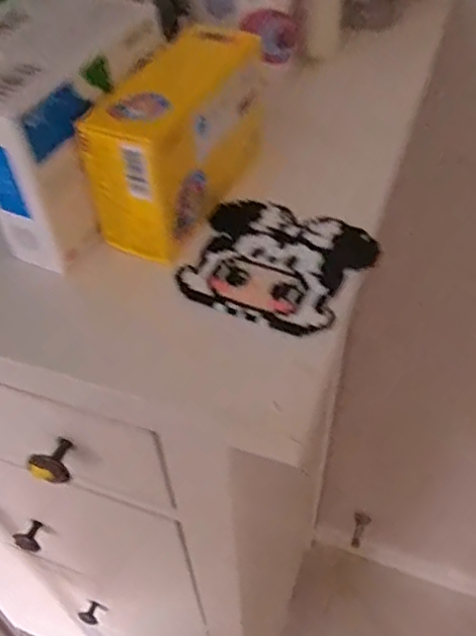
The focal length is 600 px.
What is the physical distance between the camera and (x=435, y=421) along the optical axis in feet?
3.909

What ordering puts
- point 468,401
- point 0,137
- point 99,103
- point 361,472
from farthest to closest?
point 361,472 → point 468,401 → point 99,103 → point 0,137

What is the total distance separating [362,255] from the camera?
0.330 metres

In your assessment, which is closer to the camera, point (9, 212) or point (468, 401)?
point (9, 212)

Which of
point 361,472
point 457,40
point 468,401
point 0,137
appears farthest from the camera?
point 361,472

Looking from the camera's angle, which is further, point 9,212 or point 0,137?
point 9,212

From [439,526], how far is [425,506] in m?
0.056

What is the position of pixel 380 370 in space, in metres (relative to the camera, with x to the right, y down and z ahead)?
(0.273, 0.102, 1.167)

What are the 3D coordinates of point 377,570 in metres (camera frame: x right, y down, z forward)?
(0.326, 0.591, 1.395)

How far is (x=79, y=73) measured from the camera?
290 millimetres

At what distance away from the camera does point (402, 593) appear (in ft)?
4.455

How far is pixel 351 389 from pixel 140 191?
0.943 m

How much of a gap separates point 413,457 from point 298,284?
101.7 cm

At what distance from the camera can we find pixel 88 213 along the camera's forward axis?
0.330 metres

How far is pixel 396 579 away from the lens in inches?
54.11

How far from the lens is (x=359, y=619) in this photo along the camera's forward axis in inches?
53.14

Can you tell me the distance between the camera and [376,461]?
1261mm

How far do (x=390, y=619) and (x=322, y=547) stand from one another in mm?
210

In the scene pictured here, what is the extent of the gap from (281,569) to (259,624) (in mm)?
132

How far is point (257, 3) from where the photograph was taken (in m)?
0.390

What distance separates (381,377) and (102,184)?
36.90 inches

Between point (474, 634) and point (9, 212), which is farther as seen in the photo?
point (474, 634)

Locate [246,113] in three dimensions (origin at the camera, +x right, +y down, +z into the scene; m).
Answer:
(0.005, -0.120, 0.361)
